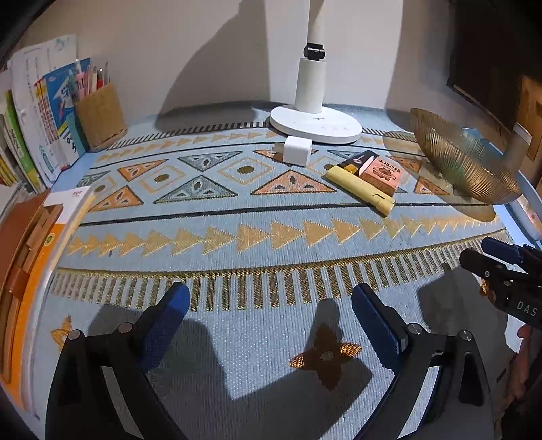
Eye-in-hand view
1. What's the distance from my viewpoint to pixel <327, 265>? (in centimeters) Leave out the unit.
14.6
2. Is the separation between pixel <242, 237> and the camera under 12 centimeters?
no
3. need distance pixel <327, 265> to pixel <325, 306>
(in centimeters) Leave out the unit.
3.2
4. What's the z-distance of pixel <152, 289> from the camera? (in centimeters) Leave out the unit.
12.7
